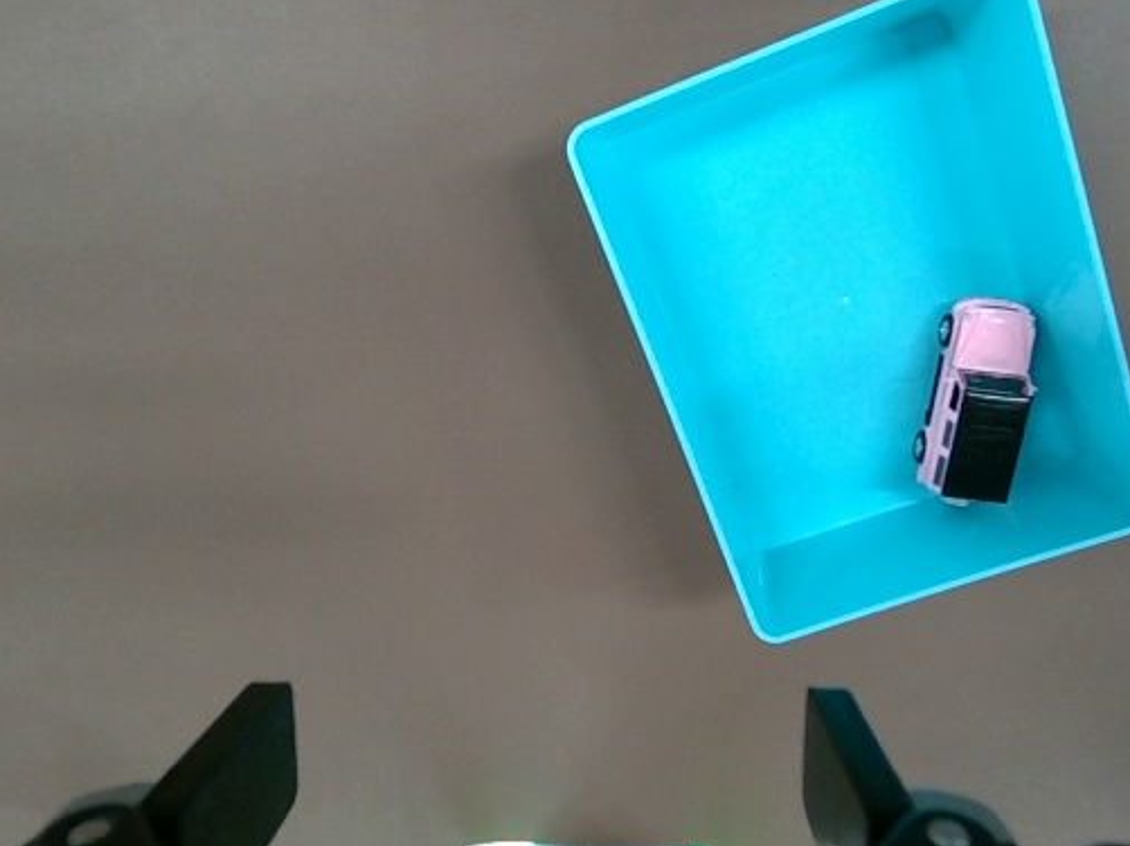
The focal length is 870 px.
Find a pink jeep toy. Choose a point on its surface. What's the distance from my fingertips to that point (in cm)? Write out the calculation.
Where the fingertips would meet: pixel (558, 707), depth ≈ 16.4 cm
Pink jeep toy: pixel (966, 444), depth ≈ 52.8 cm
Ahead = object depth - fingertip depth = 52.8 - 16.4 = 36.4 cm
Right of the fingertips ≈ 22.4 cm
Down from the fingertips ≈ -2.7 cm
Distance = √(ahead² + right² + down²) = √(36.4² + 22.4² + (-2.7)²) = 42.8 cm
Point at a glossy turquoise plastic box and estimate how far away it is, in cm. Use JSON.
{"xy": [872, 172], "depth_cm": 54.2}
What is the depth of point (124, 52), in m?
0.549
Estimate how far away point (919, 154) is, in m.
0.537
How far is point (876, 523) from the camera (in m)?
0.592
